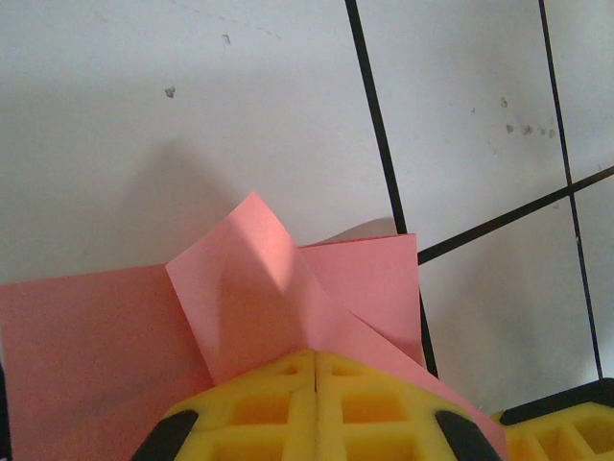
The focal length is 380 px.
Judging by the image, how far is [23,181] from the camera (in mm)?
68

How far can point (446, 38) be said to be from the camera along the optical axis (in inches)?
4.90

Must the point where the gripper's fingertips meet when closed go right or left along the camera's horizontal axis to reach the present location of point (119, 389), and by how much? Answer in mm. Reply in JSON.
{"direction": "left", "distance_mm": 39}

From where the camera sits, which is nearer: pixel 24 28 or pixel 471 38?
pixel 24 28

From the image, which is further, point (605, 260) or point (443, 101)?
point (605, 260)

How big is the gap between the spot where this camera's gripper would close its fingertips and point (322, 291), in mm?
20

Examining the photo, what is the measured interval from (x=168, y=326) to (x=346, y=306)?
0.04 meters

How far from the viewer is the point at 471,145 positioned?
0.427ft

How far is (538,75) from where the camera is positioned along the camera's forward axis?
0.15 m

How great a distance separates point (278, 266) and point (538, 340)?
122 millimetres

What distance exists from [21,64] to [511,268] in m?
0.15

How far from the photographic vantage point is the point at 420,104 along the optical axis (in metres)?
0.12

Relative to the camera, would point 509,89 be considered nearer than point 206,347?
No

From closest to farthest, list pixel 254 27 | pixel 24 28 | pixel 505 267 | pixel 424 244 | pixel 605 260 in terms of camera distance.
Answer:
pixel 24 28 → pixel 254 27 → pixel 424 244 → pixel 505 267 → pixel 605 260

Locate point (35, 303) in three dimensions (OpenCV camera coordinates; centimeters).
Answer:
(-5.0, 1.3, 6.9)

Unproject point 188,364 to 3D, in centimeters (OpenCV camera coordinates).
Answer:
(-2.6, 2.9, 8.3)

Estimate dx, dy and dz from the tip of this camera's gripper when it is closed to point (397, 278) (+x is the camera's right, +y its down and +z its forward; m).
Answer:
(0.025, -0.021, 0.013)

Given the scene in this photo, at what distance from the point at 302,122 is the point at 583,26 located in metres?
0.16

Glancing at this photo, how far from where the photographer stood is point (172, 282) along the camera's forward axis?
0.263 ft

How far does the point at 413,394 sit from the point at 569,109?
0.514ft

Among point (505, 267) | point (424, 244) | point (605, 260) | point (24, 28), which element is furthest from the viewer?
point (605, 260)

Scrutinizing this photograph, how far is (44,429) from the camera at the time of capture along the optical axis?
2.74 inches

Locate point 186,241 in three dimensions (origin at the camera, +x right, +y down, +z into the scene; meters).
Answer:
(-0.026, 0.002, 0.083)

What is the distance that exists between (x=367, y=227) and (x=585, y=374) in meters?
0.14

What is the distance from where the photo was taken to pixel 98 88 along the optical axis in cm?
7.4

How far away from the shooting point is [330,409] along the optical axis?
0.213ft

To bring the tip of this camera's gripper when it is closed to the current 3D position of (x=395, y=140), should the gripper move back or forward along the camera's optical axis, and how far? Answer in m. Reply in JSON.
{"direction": "forward", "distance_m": 0.019}
